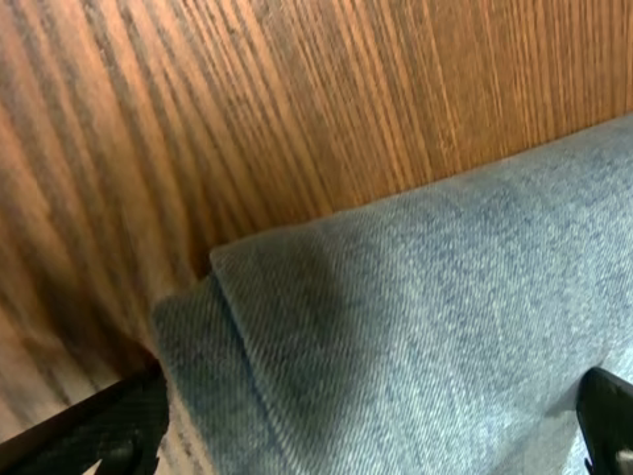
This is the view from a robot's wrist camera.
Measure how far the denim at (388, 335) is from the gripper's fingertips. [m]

0.029

